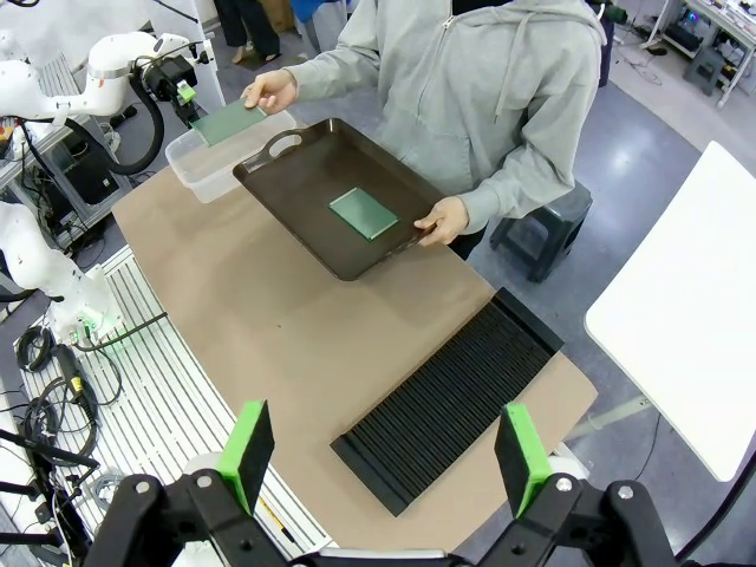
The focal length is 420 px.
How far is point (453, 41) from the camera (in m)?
0.669
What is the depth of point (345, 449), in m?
0.720
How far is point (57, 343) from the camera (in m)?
0.959
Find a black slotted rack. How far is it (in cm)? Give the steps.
Pixel: (448, 396)
Opposite edges: (419, 366), (481, 433)
Size in pixels = sqrt((481 - 419)^2 + (433 - 366)^2) = 91 px
Actual size: about 17.8 cm
Depth = focal length * actual size / size in pixels = 420 * 17.8 / 91 = 82.2 cm
